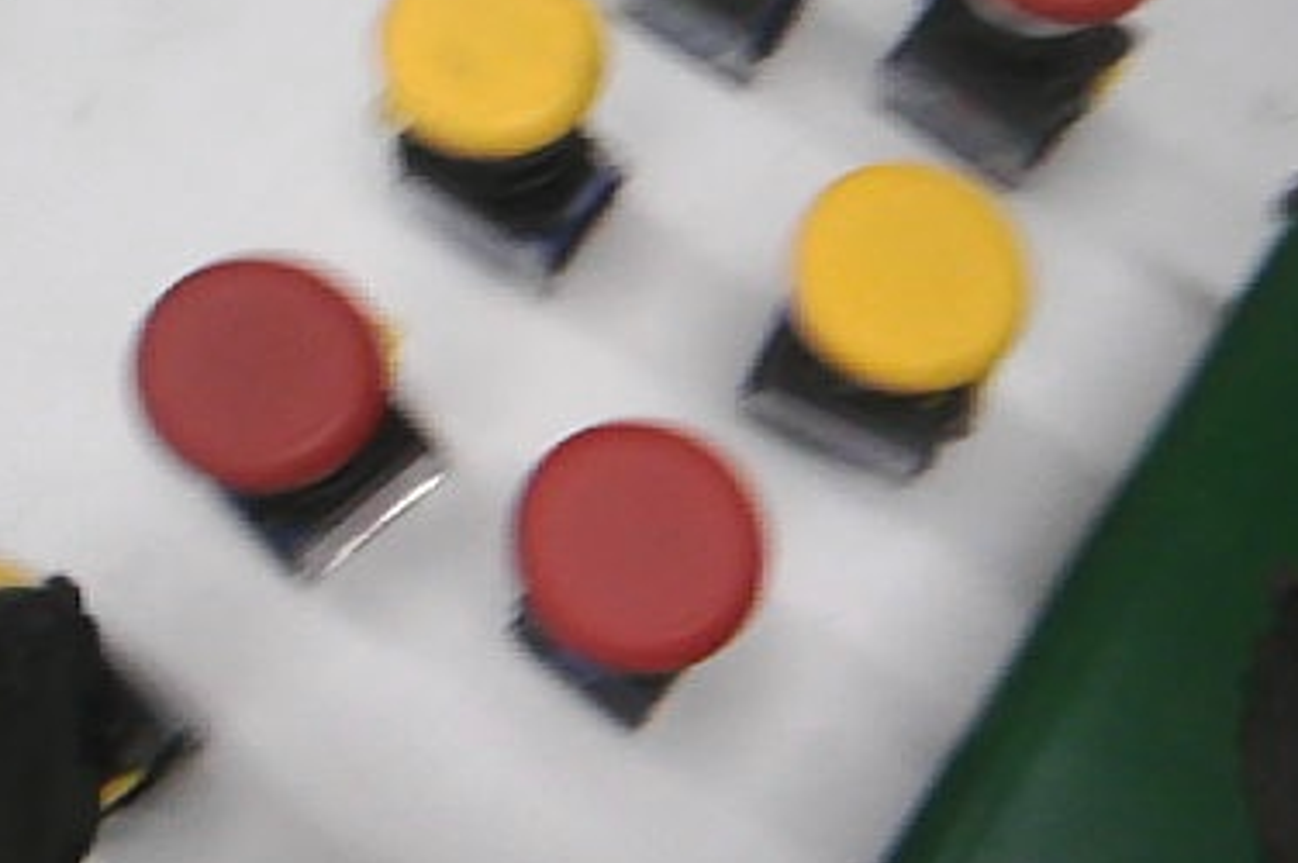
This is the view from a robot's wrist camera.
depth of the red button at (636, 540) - 0.247 m
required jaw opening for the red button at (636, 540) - 0.036 m
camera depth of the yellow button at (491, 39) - 0.274 m
